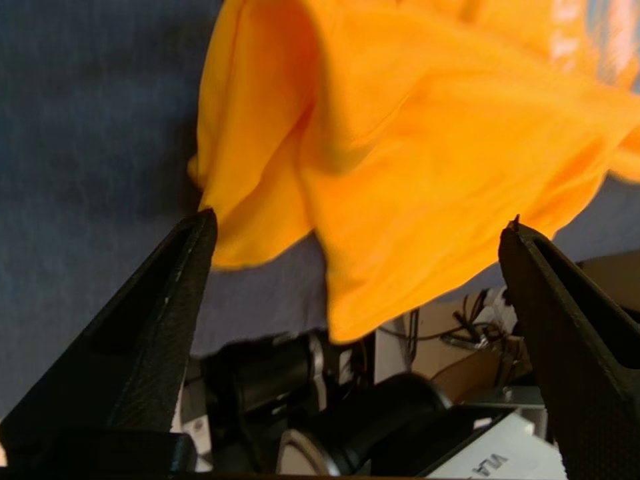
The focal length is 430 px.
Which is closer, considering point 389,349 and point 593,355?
point 593,355

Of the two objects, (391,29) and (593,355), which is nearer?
(593,355)

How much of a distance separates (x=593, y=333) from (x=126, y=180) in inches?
4.54

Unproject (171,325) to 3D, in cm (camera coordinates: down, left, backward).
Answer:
(1.7, 3.0, -8.7)

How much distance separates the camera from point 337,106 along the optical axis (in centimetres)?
12.0

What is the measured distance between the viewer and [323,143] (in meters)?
0.130

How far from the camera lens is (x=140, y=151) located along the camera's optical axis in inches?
4.58

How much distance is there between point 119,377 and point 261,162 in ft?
0.245

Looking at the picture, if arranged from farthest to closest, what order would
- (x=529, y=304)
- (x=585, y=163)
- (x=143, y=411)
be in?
(x=585, y=163) > (x=529, y=304) > (x=143, y=411)

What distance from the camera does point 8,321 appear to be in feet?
0.384

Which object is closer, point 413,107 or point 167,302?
point 167,302

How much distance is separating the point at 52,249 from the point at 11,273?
0.011 m

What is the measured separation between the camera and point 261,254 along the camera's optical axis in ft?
0.464

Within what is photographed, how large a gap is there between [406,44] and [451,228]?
0.092 m

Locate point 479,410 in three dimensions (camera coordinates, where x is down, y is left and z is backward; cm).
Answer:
(16.5, -15.4, -41.6)

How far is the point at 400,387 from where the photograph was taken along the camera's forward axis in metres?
0.484

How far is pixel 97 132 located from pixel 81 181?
0.044 feet

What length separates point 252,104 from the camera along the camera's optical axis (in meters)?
0.120

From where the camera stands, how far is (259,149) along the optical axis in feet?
0.414

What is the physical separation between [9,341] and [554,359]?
0.457ft

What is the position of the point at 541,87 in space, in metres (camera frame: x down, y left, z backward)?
(-0.065, -0.094, -0.184)

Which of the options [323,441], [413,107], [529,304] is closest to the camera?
[529,304]

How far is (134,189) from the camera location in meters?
0.119
